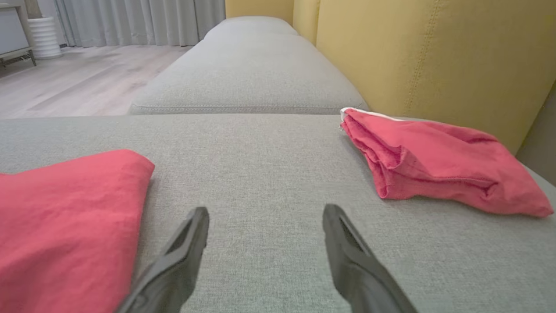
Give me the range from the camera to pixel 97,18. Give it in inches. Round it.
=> Around 136in.
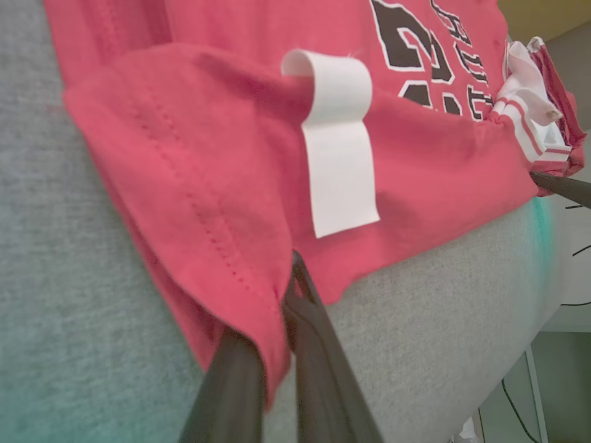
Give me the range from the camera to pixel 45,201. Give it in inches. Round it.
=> Around 3in.
